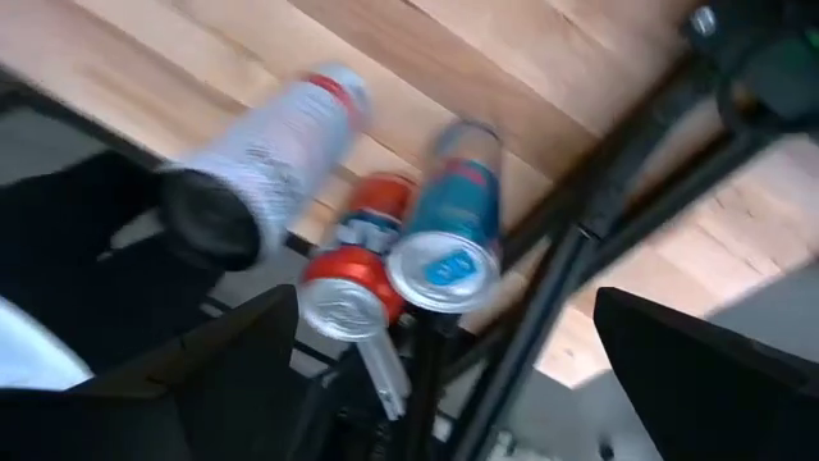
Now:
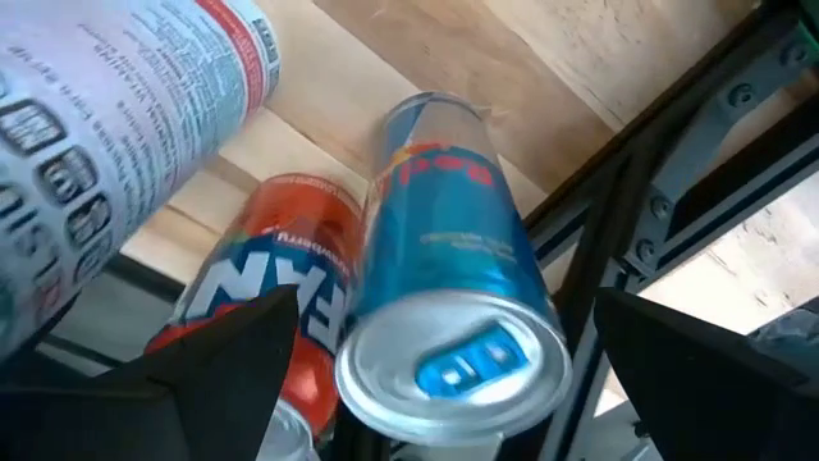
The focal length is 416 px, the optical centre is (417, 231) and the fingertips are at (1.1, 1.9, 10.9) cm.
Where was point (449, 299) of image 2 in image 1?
[442, 236]
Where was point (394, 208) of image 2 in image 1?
[428, 191]
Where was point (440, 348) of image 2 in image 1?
[437, 260]
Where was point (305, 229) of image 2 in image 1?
[385, 207]
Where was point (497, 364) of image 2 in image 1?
[462, 270]
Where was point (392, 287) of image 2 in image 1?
[416, 229]
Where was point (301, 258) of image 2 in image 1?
[383, 223]
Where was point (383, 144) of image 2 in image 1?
[429, 154]
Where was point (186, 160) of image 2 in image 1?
[322, 173]
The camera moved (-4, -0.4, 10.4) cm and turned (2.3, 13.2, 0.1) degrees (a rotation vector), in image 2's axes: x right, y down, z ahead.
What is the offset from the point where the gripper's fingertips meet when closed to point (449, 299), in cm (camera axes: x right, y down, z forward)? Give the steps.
Same point in image 1: (442, 236)
Lens distortion: small
Without the rotation = (442, 236) rotated by (-2.3, -13.2, -0.1) degrees = (345, 253)
Disparity in x = 345 - 449 = -104 px
Pixels from centre = 345 - 417 = -72 px
Depth = (focal length * move right - pixels from centre * move ahead) / disparity = (416 * (-4) - (-72) * 10.4) / (-104) = (-1664 - (-748.8)) / (-104) = -915.2 / (-104) = 8.8 cm
Right of the camera = (x - centre x) * depth / focal length = (449 - 417) * 8.8 / 416 = 0.7 cm
Down from the camera = (y - centre y) * depth / focal length = (299 - 231) * 8.8 / 416 = 1.4 cm
Offset = (right, down, depth) - fingertips = (0.7, 1.4, 8.8) - (1.1, 1.9, 10.9) = (-0.4, -0.5, -2.1) cm
If I closed now, would that point be between the fingertips? maybe
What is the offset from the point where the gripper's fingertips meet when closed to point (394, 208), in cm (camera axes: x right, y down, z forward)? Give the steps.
Same point in image 1: (428, 191)
Lens distortion: small
Without the rotation = (428, 191) rotated by (-2.3, -13.2, -0.1) degrees = (331, 207)
Disparity in x = 331 - 394 = -63 px
Pixels from centre = 331 - 417 = -86 px
Depth = (focal length * move right - pixels from centre * move ahead) / disparity = (416 * (-4) - (-86) * 10.4) / (-63) = (-1664 - (-894.4)) / (-63) = -769.6 / (-63) = 12.2 cm
Right of the camera = (x - centre x) * depth / focal length = (394 - 417) * 12.2 / 416 = -0.7 cm
Down from the camera = (y - centre y) * depth / focal length = (208 - 231) * 12.2 / 416 = -0.7 cm
Offset = (right, down, depth) - fingertips = (-0.7, -0.7, 12.2) - (1.1, 1.9, 10.9) = (-1.8, -2.6, 1.3) cm
If I closed now, would that point be between the fingertips? no
